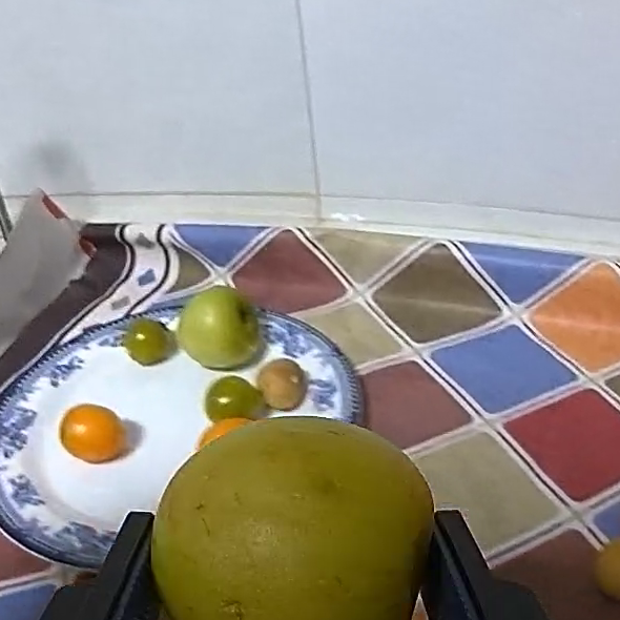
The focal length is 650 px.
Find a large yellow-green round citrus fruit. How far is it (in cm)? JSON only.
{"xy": [292, 554], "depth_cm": 9.0}
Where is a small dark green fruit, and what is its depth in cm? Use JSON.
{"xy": [148, 341], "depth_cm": 40.2}
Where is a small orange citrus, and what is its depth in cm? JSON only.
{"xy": [93, 433], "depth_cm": 33.0}
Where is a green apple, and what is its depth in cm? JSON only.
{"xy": [219, 325], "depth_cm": 37.5}
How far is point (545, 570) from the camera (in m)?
0.257
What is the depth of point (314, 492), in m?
0.094
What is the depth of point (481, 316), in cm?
41.4
